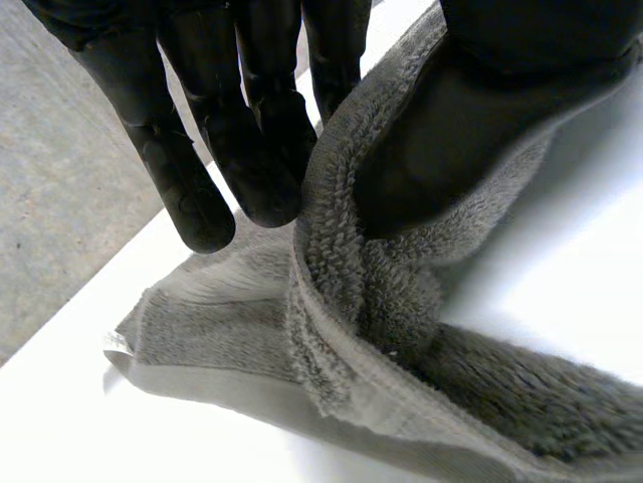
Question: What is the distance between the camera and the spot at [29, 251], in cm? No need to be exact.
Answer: Somewhere near 55 cm.

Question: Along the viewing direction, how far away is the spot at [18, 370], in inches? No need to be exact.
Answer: Approximately 19 in.

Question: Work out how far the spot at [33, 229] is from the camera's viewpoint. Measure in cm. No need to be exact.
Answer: That's 55 cm.

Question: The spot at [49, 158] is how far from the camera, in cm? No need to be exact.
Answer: The camera is 56 cm from the spot at [49, 158].

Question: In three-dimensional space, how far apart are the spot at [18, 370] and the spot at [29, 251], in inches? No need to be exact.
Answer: Around 7 in.

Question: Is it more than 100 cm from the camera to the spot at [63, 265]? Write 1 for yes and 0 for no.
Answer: 0

